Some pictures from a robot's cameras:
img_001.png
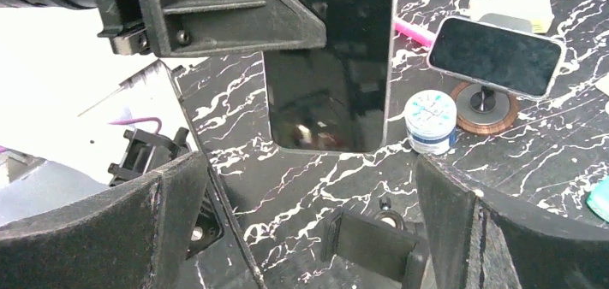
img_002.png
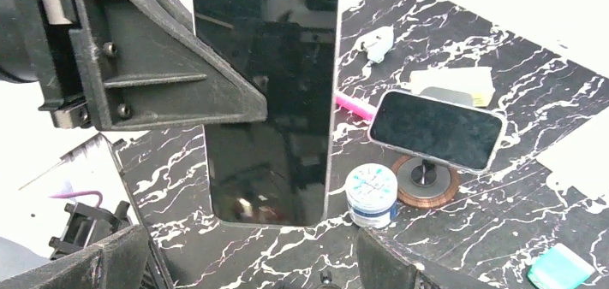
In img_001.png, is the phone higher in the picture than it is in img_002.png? Yes.
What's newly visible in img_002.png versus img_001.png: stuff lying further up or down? Up.
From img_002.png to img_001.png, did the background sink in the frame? No.
